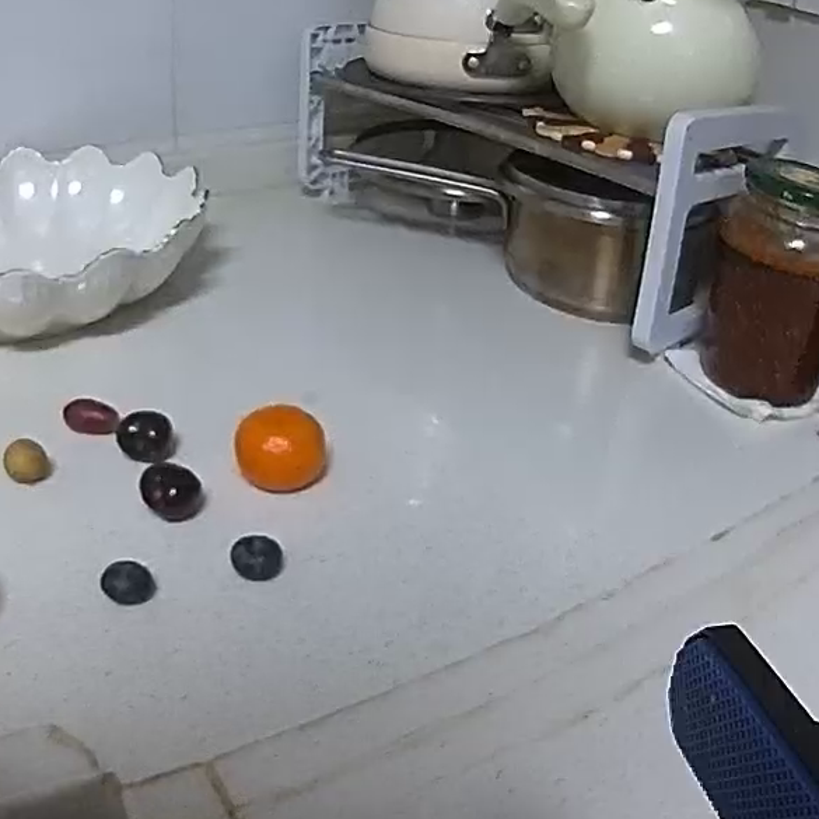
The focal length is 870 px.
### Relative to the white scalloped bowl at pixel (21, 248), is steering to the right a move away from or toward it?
Away from

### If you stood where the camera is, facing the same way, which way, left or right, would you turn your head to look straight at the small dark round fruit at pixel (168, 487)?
Left

